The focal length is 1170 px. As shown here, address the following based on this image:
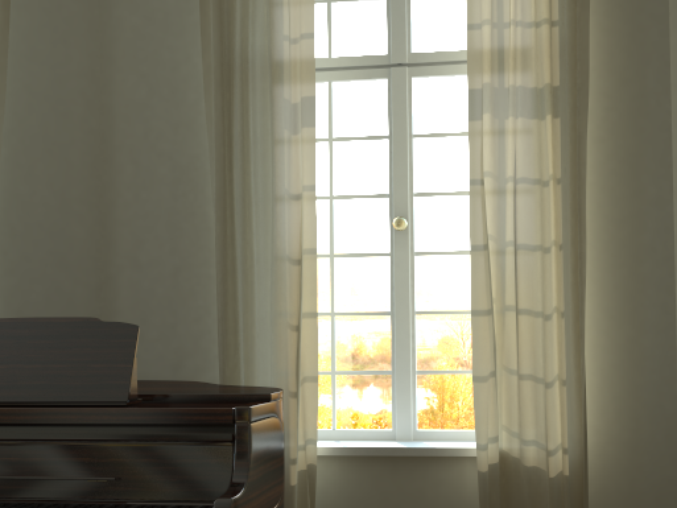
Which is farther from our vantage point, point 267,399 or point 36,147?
point 36,147

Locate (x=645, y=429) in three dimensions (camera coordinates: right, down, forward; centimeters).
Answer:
(137, 78, 520)

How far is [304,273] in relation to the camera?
5325 millimetres

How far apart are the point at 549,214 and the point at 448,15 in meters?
1.26

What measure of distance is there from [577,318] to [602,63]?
1.17 m

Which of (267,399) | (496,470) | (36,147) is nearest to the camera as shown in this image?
(267,399)

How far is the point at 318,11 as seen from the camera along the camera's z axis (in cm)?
591

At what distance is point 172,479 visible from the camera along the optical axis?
139 inches

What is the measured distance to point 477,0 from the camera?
528 cm

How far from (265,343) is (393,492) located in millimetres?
905

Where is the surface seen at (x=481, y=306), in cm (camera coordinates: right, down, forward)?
(63, 23, 518)

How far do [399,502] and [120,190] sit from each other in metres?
2.00

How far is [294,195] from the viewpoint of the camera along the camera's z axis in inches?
208

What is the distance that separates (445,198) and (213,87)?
125cm

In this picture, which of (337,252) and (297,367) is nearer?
(297,367)

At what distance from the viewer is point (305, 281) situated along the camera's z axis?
532 centimetres

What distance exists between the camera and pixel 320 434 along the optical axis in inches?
226

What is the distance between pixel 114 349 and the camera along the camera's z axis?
3728 mm

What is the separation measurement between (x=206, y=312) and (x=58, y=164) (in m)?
1.00

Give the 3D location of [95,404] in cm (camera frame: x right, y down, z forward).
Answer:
(-76, 47, 366)

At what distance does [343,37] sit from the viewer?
5.87 meters

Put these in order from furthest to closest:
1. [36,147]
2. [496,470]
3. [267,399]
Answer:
1. [36,147]
2. [496,470]
3. [267,399]
